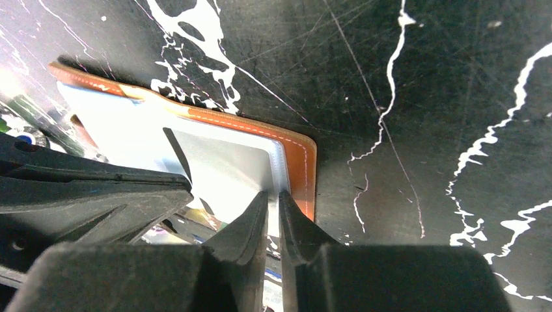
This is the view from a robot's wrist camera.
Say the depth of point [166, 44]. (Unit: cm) Looks like 10.3 centimetres.
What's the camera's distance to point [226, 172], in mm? About 149 millimetres from the camera.
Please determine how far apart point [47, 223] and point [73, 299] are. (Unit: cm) My estimate is 13.2 centimetres.
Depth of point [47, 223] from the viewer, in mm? I'd say 130 millimetres.
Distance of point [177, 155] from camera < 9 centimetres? no
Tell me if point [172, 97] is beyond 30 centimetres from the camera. no
